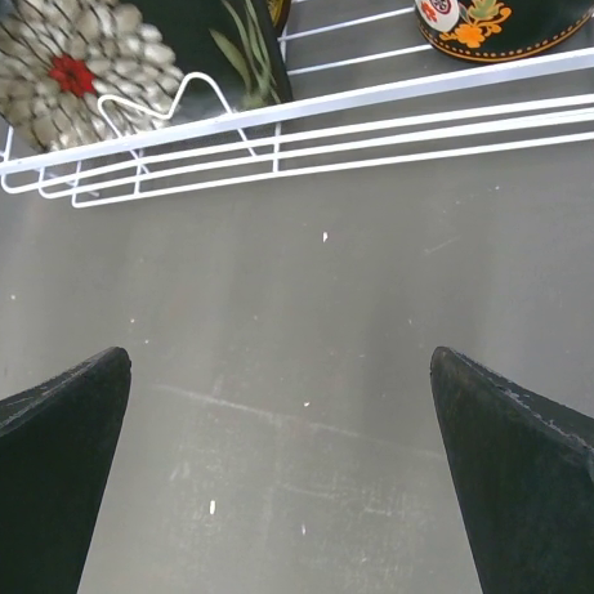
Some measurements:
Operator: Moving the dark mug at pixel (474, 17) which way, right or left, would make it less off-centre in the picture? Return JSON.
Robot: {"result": "left"}
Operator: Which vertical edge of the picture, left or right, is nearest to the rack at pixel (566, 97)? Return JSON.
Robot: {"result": "right"}
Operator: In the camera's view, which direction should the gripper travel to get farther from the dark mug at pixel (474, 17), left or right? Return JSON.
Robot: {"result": "left"}
